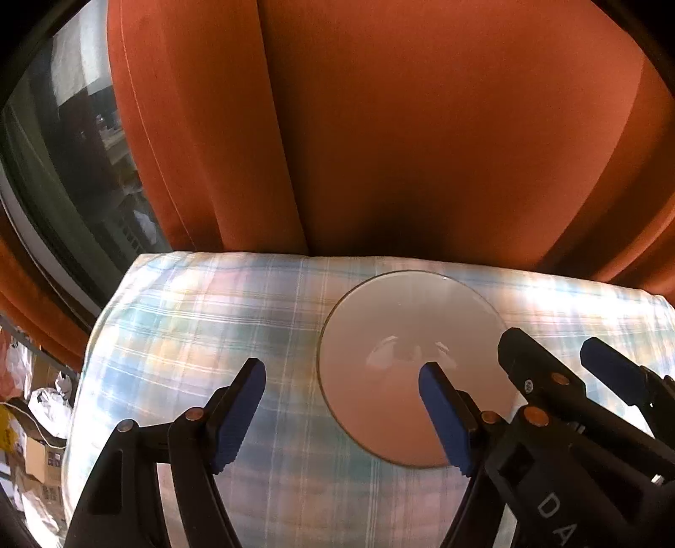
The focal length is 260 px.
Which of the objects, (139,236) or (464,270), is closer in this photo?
(464,270)

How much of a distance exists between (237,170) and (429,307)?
0.614ft

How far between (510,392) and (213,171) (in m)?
0.28

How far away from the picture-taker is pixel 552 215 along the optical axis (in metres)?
0.21

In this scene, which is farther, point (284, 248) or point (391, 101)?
point (284, 248)

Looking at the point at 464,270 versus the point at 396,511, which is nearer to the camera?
the point at 396,511

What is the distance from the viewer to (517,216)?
8.64 inches

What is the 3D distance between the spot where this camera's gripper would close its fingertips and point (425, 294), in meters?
0.08

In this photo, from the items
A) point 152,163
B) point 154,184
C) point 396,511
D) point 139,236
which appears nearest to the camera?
point 396,511

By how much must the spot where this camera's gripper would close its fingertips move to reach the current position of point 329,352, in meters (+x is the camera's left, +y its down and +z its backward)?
(0.006, -0.002, -0.015)

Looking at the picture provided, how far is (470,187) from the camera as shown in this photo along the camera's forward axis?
0.659 ft

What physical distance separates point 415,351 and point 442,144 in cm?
16.1

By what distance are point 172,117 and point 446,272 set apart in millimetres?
302

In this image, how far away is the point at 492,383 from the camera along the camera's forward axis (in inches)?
5.49

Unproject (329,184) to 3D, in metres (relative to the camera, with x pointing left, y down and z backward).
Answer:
(0.009, -0.093, -0.204)

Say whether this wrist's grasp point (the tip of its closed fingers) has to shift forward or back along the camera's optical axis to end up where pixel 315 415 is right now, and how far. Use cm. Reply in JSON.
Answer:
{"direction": "forward", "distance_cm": 5.1}

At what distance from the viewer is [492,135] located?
14.9cm

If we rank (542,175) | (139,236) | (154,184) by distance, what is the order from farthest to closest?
1. (139,236)
2. (154,184)
3. (542,175)

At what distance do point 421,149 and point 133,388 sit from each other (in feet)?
1.08

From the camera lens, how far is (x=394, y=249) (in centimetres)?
27.6

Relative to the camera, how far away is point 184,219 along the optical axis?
0.27 m

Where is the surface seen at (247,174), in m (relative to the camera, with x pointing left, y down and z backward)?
(0.076, -0.100, -0.189)

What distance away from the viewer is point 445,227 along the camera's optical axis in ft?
0.81

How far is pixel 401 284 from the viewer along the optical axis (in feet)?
0.57

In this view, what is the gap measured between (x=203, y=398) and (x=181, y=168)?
217 millimetres

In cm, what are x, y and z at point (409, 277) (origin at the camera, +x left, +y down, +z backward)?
(-4.8, -1.2, -17.4)

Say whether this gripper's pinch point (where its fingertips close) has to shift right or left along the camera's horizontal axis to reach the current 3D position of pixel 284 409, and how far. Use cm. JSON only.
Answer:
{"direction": "left", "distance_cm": 4.2}
